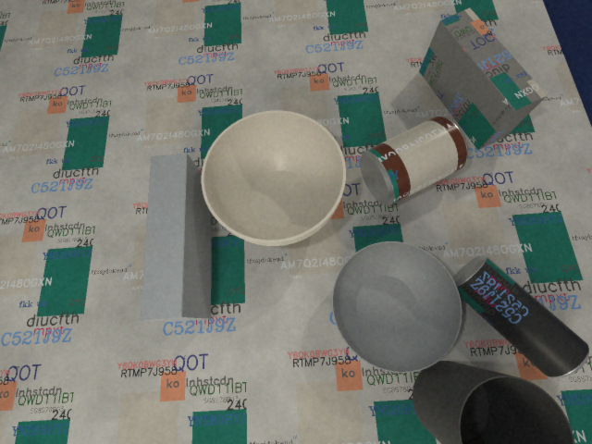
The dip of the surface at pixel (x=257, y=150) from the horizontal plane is 56 deg.
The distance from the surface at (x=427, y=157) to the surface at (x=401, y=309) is 18.1 cm.
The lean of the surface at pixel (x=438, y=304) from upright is 42 deg.
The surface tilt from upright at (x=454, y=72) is 0 deg.
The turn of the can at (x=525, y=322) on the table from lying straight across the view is 47 deg.
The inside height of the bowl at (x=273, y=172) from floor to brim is 7.6 cm.
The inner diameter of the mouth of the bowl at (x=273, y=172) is 15.6 cm.
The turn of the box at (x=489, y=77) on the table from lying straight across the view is 64 deg.
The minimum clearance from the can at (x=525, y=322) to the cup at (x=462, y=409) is 4.8 cm.
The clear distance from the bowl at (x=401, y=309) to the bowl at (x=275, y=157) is 4.7 cm.
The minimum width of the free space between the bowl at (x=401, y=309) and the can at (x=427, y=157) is 5.1 cm.
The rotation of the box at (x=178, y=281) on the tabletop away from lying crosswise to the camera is 86 deg.
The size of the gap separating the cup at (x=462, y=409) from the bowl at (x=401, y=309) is 0.9 cm.
